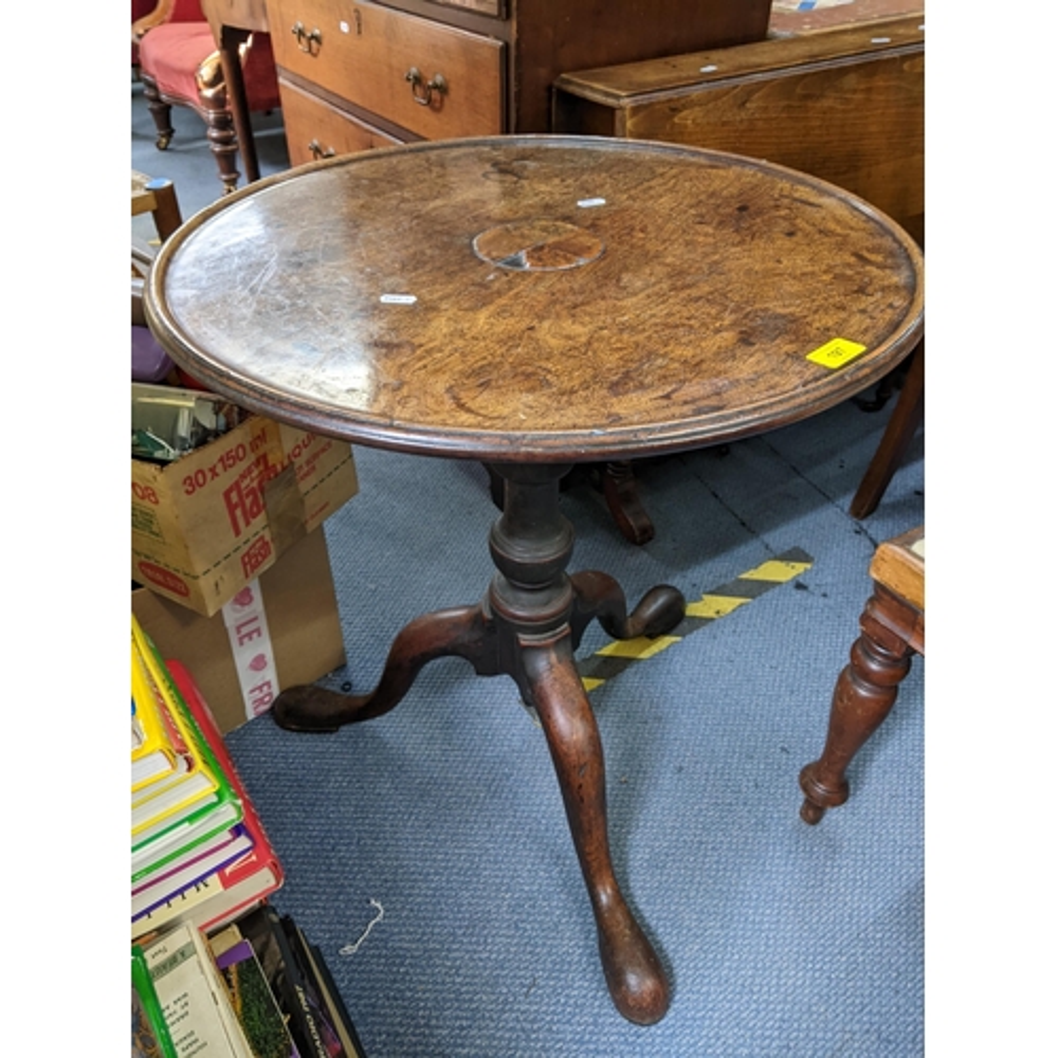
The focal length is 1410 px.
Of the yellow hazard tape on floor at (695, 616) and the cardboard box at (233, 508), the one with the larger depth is the yellow hazard tape on floor.
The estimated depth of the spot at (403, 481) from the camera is 2.30 meters.
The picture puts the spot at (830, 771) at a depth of 1.63 meters.
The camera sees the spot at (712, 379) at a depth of 1.19 meters.
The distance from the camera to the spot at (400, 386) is 1.19 meters.
